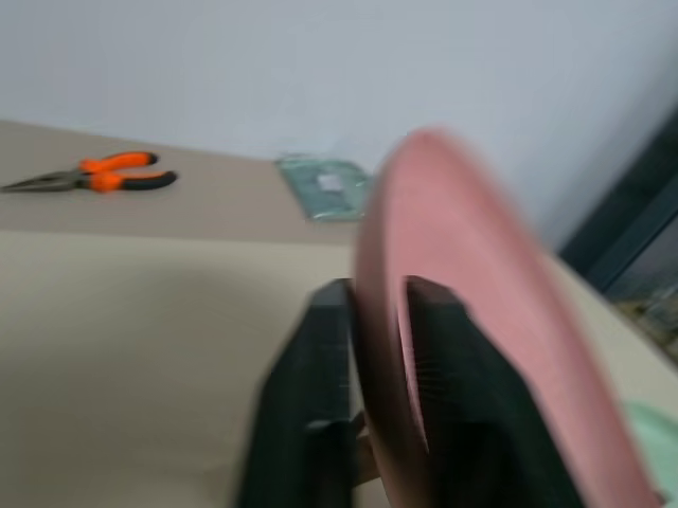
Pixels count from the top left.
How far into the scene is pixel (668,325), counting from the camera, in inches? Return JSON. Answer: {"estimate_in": 38.4}
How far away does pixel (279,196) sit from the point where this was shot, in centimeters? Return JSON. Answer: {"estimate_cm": 54.5}
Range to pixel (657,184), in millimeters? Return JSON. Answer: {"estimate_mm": 933}
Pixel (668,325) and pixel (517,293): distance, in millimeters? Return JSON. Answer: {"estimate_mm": 1032}
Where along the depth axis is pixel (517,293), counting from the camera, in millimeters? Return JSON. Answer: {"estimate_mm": 217}
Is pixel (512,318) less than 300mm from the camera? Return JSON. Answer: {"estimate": true}
